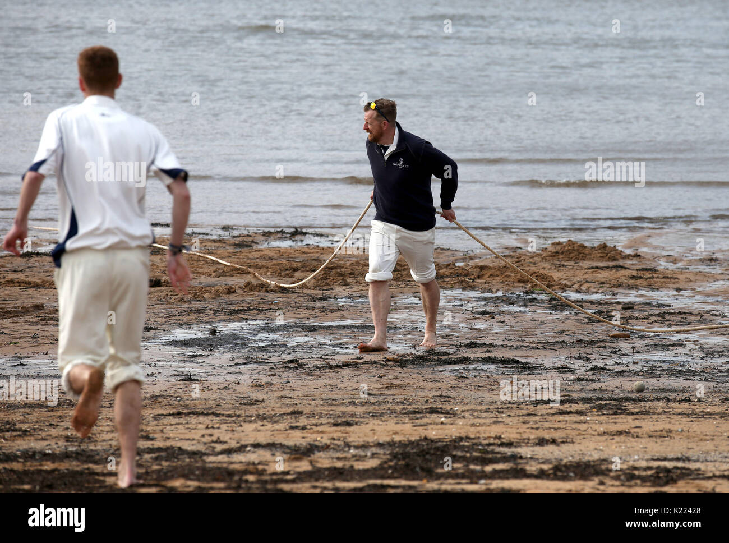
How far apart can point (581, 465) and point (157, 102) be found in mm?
49242

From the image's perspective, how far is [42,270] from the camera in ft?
68.3

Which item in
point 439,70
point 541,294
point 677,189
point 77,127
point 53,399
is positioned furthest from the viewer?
point 439,70

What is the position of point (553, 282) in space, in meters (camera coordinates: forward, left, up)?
(20.44, -2.33, -0.14)

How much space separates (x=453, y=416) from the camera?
34.2 feet

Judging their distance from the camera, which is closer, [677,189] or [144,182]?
[144,182]

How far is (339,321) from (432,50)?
64.0 m

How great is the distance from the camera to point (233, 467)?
8086mm

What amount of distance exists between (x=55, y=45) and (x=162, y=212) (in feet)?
148

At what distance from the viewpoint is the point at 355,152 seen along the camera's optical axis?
152 ft

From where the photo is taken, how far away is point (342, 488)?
24.5ft

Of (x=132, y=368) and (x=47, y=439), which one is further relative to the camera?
(x=47, y=439)

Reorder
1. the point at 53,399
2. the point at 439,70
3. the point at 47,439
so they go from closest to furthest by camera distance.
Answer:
the point at 47,439 → the point at 53,399 → the point at 439,70

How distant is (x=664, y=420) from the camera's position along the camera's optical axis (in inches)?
409

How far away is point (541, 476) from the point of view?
7.91 m

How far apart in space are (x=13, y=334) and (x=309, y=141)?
33794 mm

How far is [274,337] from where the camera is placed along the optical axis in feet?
50.1

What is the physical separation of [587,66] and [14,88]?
1111 inches

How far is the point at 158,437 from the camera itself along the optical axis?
927 centimetres

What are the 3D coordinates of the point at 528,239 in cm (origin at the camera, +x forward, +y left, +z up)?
(2739, -271, 53)

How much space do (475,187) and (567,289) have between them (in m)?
19.3

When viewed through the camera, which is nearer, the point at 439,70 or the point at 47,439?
the point at 47,439

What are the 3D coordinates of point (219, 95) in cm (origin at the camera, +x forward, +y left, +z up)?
(5919, 517, 629)
